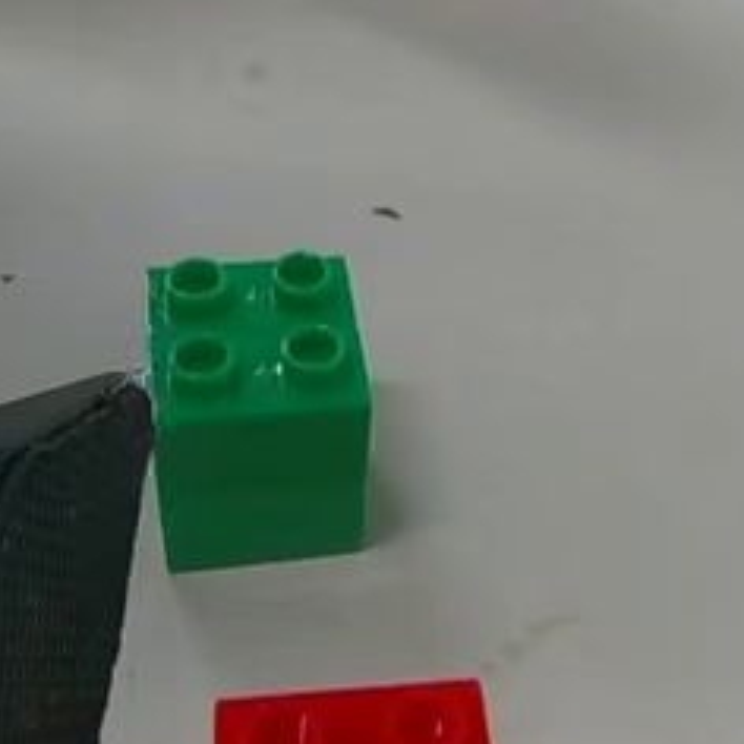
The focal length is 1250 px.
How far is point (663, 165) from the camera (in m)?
0.273
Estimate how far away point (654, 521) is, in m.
0.207
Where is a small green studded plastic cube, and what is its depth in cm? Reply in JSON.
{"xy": [260, 354], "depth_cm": 18.2}
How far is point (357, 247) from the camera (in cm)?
24.2
